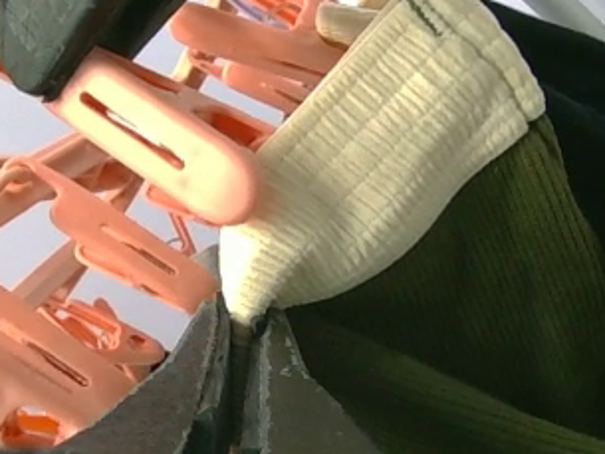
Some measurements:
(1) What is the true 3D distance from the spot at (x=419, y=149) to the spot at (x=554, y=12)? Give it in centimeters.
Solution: About 44.2 centimeters, straight-line.
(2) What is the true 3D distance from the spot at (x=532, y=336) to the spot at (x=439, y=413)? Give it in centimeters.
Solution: About 2.9 centimeters, straight-line.
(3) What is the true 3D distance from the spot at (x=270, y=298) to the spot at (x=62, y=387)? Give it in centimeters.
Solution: About 5.1 centimeters, straight-line.
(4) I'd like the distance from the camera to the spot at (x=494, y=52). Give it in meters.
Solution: Somewhere near 0.153 meters.
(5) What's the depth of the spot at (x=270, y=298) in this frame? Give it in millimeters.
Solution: Somewhere near 143 millimeters.
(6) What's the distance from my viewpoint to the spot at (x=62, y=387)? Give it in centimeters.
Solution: It's 16.0 centimeters away.
